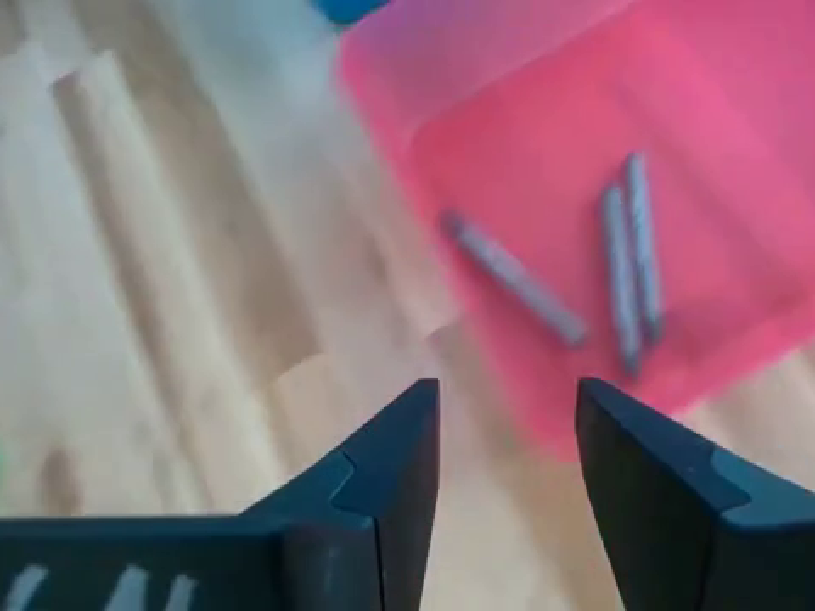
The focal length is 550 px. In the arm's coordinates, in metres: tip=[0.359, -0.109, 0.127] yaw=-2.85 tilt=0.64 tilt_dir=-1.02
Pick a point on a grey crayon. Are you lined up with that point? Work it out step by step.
Grey crayon: pixel (476, 243)
Going straight down, the gripper lands at: (546, 428)
Offset right in the image ≈ -0.030 m
Offset up in the image ≈ 0.085 m
Image right, in the arm's axes = (cos(yaw), sin(yaw)) = (cos(-2.85), sin(-2.85)) = (-0.958, -0.287)
Image up, in the arm's axes = (-sin(yaw), cos(yaw)) = (0.287, -0.958)
Move = offset right * image right + offset up * image up = -0.030 * (-0.958, -0.287) + 0.085 * (0.287, -0.958) = (0.053, -0.073) m
Goal = tip + move = (0.359, -0.109) + (0.053, -0.073) = (0.412, -0.182) m
Distance to move = sqrt(0.053^2 + (-0.073)^2) = 0.090 m
Lined up (within 0.02 m)? 0.090 >= 0.02, so no
